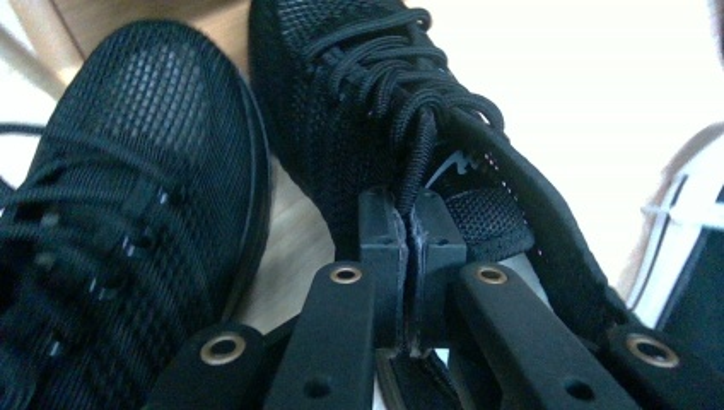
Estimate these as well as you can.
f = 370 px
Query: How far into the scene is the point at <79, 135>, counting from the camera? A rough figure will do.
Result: Close to 14 centimeters.
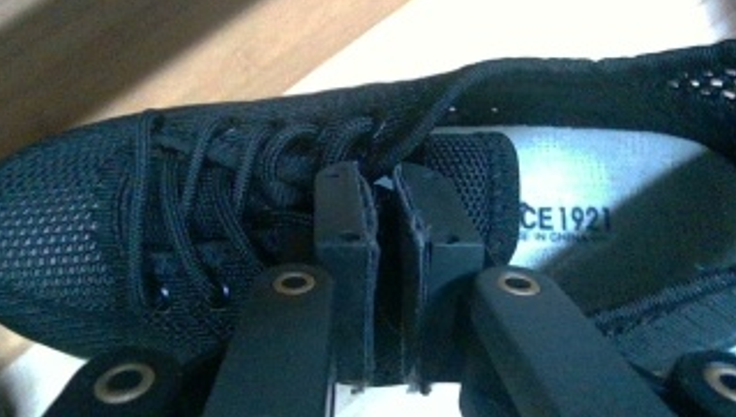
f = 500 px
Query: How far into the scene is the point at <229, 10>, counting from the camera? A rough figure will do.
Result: Close to 25 centimeters.
